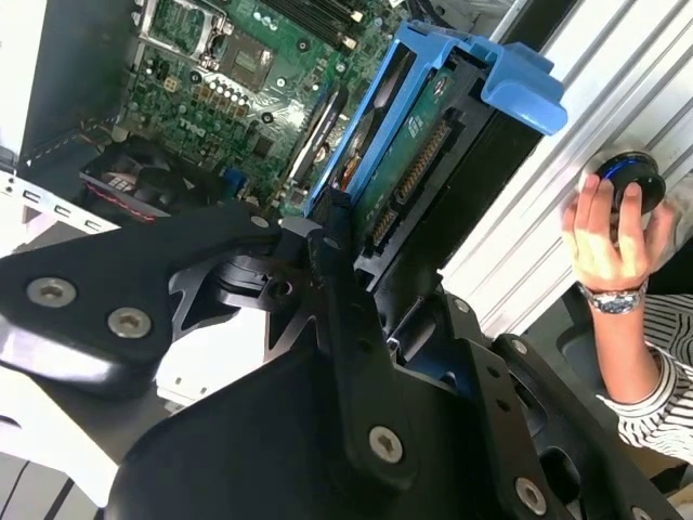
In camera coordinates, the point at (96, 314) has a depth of 2.6 inches.
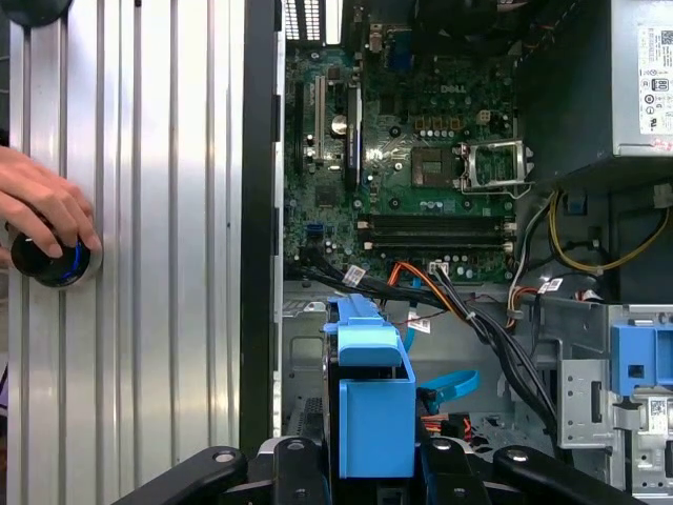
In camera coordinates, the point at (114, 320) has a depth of 17.4 inches.
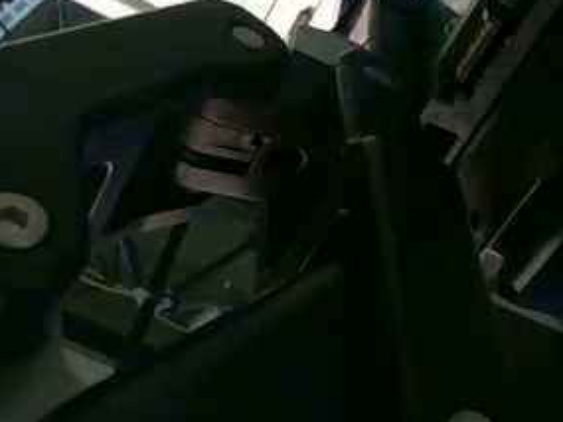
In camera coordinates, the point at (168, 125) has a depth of 4.0 inches.
